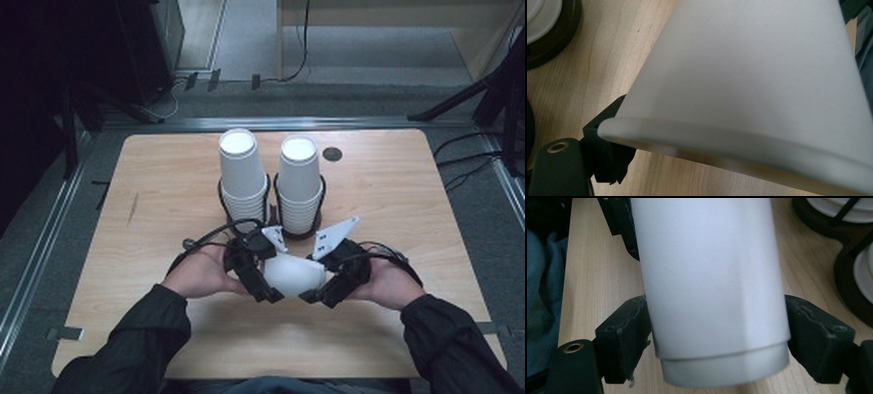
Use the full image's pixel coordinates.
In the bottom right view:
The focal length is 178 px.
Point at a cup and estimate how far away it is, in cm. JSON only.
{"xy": [710, 279], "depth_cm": 6.6}
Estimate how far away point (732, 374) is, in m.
0.067
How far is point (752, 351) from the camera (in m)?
0.068
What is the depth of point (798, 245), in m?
0.182
